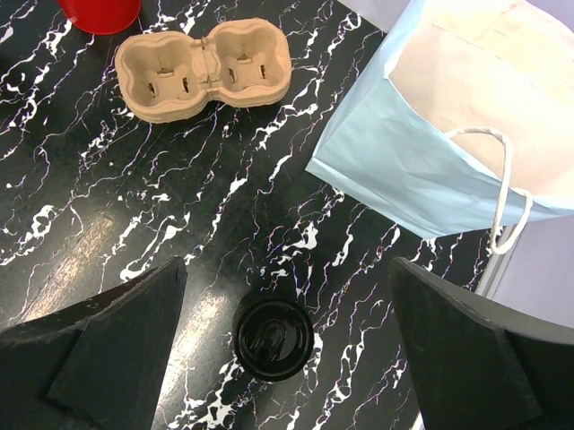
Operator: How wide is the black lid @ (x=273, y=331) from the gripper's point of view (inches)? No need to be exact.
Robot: Something like 3 inches.
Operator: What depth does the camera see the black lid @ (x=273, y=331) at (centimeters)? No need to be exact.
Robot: Its depth is about 40 centimeters.
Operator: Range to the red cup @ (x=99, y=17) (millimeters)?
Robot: It's 463 millimeters away.
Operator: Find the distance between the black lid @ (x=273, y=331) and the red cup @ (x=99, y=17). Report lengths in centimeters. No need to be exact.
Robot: I get 47 centimeters.
